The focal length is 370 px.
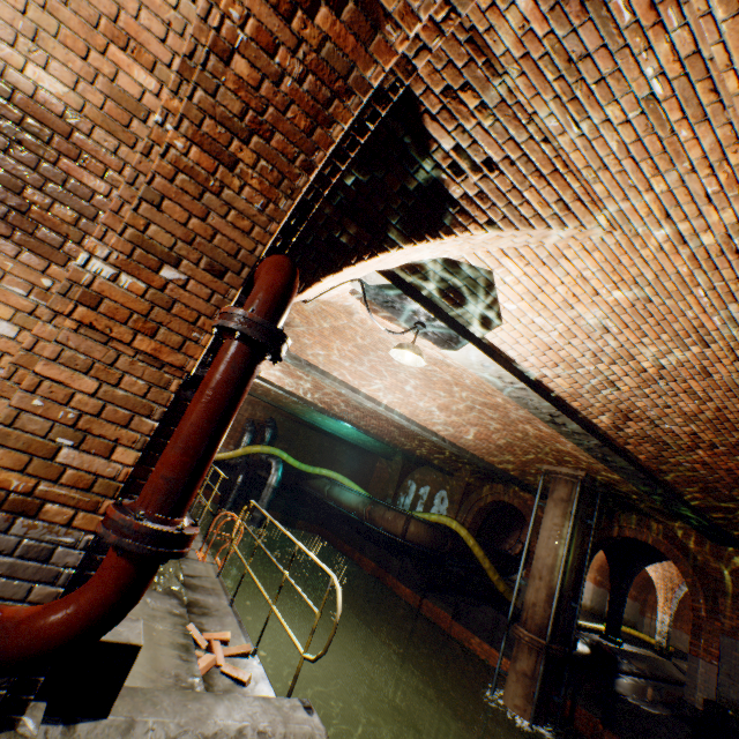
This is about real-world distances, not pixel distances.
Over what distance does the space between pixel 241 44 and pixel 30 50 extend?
150 centimetres

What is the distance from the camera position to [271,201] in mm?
2180

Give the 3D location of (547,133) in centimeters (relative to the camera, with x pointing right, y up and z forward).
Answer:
(119, 157, 246)

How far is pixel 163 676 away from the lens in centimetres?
325

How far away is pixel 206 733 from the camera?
265 centimetres

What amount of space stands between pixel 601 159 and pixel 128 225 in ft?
9.83

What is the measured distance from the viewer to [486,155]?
2646 mm

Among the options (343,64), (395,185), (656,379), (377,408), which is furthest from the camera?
(377,408)

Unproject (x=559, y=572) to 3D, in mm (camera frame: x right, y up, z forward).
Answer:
(4787, -5107, 9312)

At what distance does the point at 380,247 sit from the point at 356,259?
0.23m

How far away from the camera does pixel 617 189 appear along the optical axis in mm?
2633

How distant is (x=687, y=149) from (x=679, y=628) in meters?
35.0

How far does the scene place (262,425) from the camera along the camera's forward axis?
2289cm

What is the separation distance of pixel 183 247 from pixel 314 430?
23022mm

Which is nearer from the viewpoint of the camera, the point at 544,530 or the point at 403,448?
the point at 544,530

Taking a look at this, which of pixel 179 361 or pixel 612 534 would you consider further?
pixel 612 534

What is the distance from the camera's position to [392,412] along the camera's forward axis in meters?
9.96

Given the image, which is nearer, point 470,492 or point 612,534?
point 612,534

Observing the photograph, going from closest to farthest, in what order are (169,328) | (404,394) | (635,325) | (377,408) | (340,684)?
(169,328) < (635,325) < (404,394) < (377,408) < (340,684)

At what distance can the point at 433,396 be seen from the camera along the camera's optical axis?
8.72 meters

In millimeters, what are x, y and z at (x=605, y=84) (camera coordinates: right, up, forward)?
(1348, 1625, 2109)

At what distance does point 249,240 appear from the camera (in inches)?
89.3

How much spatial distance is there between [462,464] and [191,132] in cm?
1606
